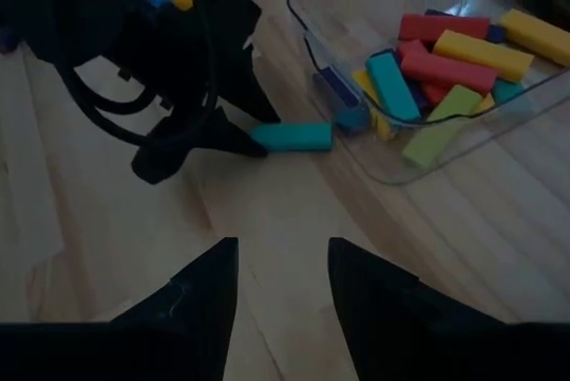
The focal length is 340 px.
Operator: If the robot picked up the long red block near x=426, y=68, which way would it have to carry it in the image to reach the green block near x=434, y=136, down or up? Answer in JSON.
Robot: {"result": "down"}
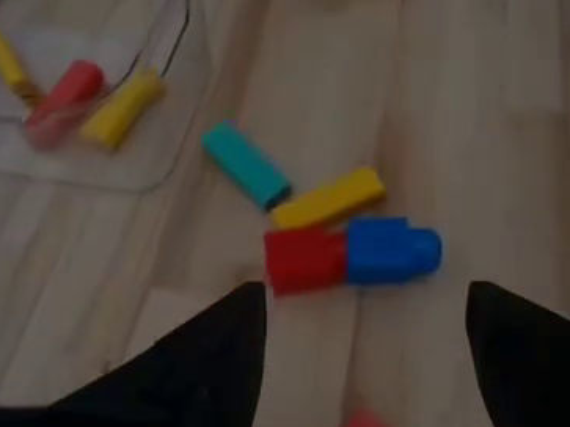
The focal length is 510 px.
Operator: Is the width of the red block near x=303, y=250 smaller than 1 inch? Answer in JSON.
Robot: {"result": false}
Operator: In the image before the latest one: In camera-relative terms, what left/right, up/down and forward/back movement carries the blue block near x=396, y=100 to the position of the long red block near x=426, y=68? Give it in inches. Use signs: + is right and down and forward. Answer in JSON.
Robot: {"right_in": 1.2, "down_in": -1.2, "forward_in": 0.4}
